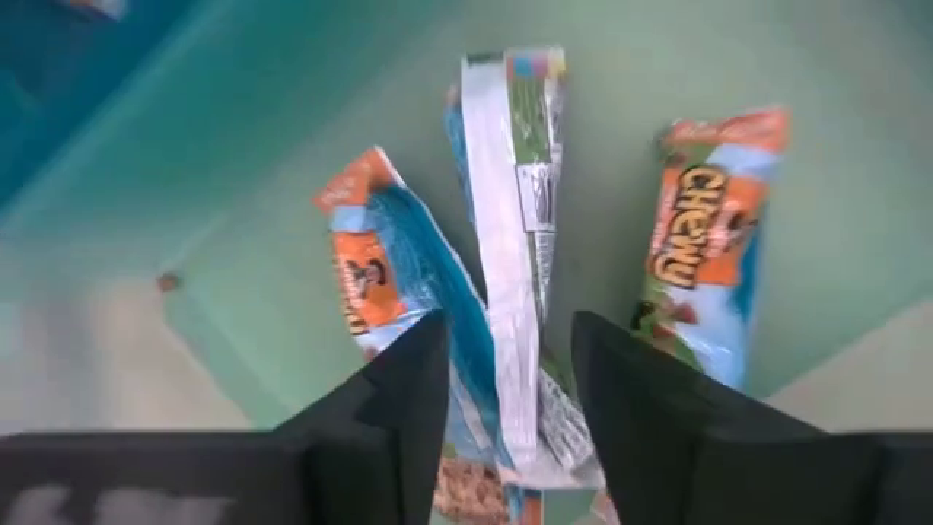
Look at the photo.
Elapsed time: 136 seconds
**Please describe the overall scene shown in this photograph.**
Several wrapped snack bars, with packaging in orange, blue, white and green, lie on a pale green surface. At least one wrapper bears the word "CHEWY". The dark jaws of a gripper extend into view from the bottom of the image.

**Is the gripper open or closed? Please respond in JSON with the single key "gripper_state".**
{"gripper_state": "open"}

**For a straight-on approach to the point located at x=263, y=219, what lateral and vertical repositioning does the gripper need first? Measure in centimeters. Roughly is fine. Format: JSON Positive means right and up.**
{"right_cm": -9, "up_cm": 1}

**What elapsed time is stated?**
The stated elapsed time is 136 seconds.

